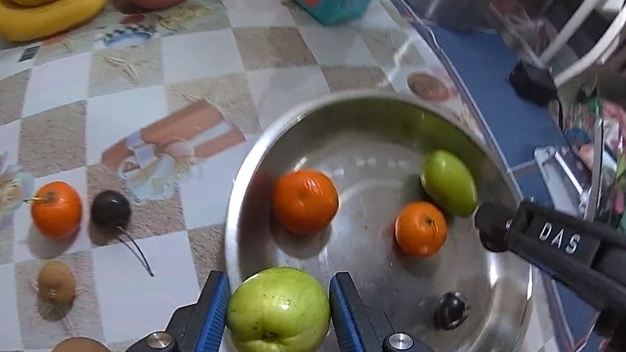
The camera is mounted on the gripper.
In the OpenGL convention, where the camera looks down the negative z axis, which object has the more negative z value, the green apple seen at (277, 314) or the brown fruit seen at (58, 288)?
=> the brown fruit
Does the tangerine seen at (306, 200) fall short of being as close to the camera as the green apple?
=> yes
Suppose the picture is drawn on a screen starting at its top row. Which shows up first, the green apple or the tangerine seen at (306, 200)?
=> the tangerine
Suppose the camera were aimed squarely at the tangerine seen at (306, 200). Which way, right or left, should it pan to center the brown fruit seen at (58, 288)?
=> left
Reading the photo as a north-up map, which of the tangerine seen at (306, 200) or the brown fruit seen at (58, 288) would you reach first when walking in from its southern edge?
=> the brown fruit
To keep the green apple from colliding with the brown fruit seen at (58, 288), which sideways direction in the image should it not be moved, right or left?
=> left
